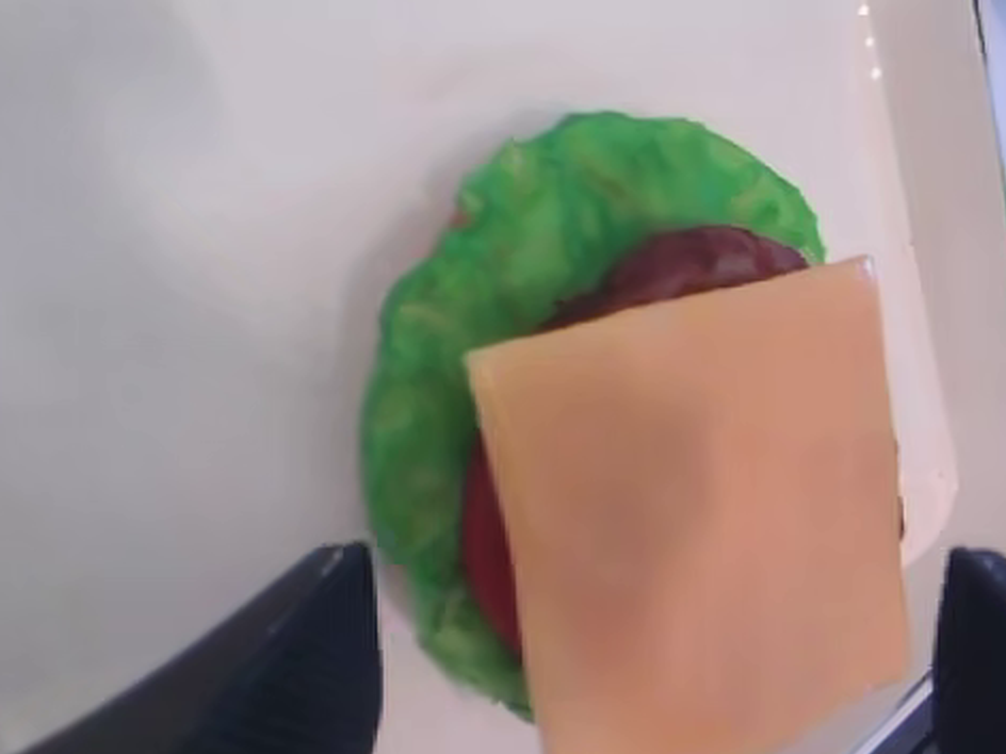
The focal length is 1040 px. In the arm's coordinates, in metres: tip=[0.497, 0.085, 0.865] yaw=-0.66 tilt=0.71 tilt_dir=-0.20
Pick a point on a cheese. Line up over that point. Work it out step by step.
Cheese: pixel (695, 448)
Going straight down, the gripper lands at: (506, 527)
Gap right in the image ≈ 0.032 m
Gap up in the image ≈ 0.009 m
Image right, in the arm's axes = (cos(yaw), sin(yaw)) = (cos(-0.66), sin(-0.66)) = (0.790, -0.613)
Image up, in the arm's axes = (-sin(yaw), cos(yaw)) = (0.613, 0.790)
Move = gap right * image right + gap up * image up = 0.032 * (0.790, -0.613) + 0.009 * (0.613, 0.790) = (0.031, -0.013) m
Goal = tip + move = (0.497, 0.085) + (0.031, -0.013) = (0.528, 0.072) m
Length of the move = sqrt(0.031^2 + (-0.013)^2) = 0.034 m
Lined up before the move (within 0.02 m)? 0.034 >= 0.02, so no
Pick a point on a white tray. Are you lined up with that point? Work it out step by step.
White tray: pixel (239, 86)
Going straight down, the gripper lands at: (506, 527)
Gap right in the image ≈ -0.020 m
Gap up in the image ≈ 0.067 m
Image right, in the arm's axes = (cos(yaw), sin(yaw)) = (cos(-0.66), sin(-0.66)) = (0.790, -0.613)
Image up, in the arm's axes = (-sin(yaw), cos(yaw)) = (0.613, 0.790)
Move = gap right * image right + gap up * image up = -0.020 * (0.790, -0.613) + 0.067 * (0.613, 0.790) = (0.025, 0.065) m
Goal = tip + move = (0.497, 0.085) + (0.025, 0.065) = (0.522, 0.150) m
Length of the move = sqrt(0.025^2 + 0.065^2) = 0.070 m
Lined up (within 0.02 m)? 0.070 >= 0.02, so no
